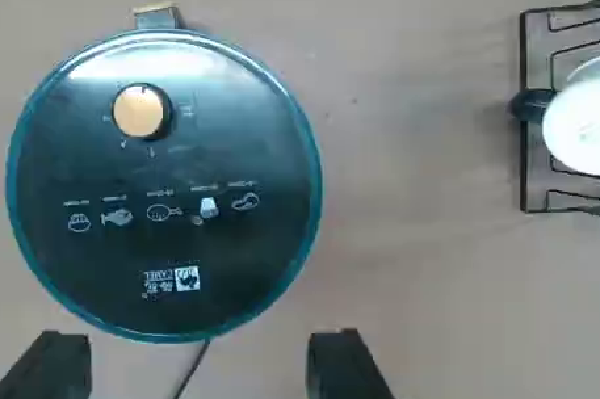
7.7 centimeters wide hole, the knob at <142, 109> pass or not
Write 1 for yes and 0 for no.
1

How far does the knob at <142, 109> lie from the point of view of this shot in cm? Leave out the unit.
30.5

